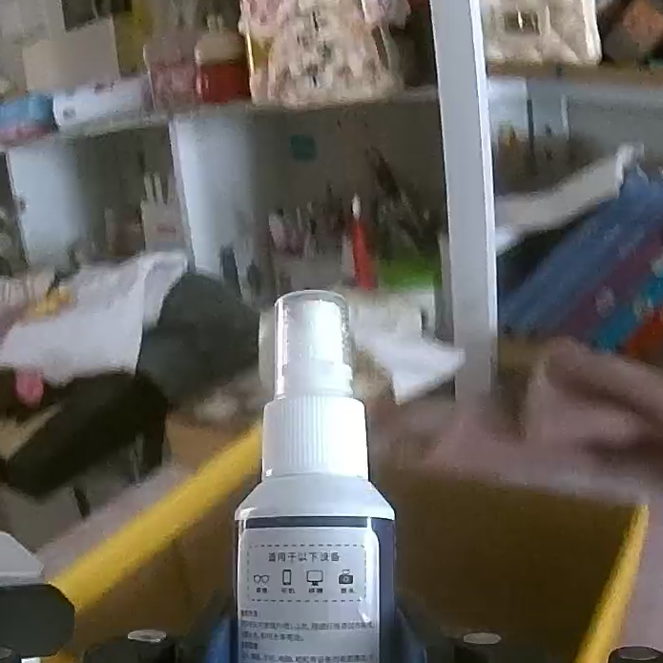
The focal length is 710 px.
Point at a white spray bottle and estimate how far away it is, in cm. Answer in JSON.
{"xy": [315, 528], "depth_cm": 12.0}
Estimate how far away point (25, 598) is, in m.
0.15
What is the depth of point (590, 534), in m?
0.35
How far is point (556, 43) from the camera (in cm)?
50.9
